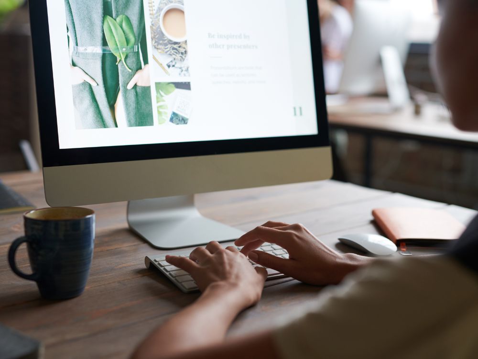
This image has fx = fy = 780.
Set the gripper width for the blue ceramic mug: how wide is it? Answer in a sentence.
Answer:
I'd say 0.11 meters.
Quick question, how long is the monitor stand at (x=176, y=223)? Answer in a sentence.
Answer:
I make the monitor stand at (x=176, y=223) about 0.21 meters.
How far is the salmon colored notebook at (x=418, y=225) to the white computer mouse at (x=370, y=243)? Answer in a sentence.
Answer:
I'd say 0.14 meters.
